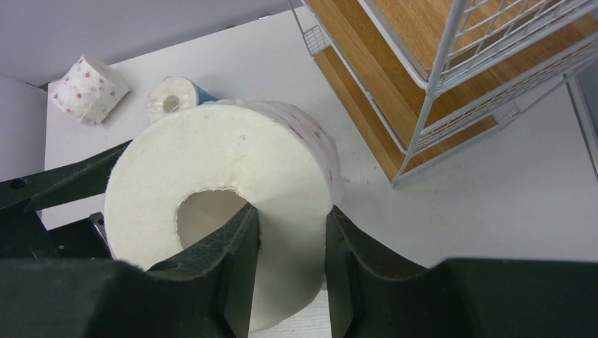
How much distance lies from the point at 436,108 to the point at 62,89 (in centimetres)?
72.5

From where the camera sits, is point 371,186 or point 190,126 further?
point 371,186

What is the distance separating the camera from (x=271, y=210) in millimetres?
132

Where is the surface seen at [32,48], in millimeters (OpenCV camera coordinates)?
(-595, -271, 680)

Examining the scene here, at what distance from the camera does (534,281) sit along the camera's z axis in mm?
32

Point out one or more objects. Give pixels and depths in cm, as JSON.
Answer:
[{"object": "wall", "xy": [190, 15], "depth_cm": 64.6}, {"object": "shelf", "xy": [423, 63], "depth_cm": 13.8}]

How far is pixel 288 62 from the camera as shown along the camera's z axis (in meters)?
0.62

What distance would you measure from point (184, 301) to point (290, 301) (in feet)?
0.33

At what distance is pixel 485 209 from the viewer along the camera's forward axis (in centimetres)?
48.0

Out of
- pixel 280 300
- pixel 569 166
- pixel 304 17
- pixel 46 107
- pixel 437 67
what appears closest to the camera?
pixel 437 67

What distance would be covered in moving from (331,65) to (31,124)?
31.36 inches

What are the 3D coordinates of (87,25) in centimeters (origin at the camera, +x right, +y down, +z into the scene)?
(-44.0, -30.1, 63.5)

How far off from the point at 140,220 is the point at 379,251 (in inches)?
4.30

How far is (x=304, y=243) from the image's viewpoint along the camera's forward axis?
0.440ft

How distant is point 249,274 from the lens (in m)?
0.10

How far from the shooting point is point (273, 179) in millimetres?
128

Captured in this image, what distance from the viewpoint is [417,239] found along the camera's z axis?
0.50 meters

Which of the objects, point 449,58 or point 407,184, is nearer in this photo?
point 449,58
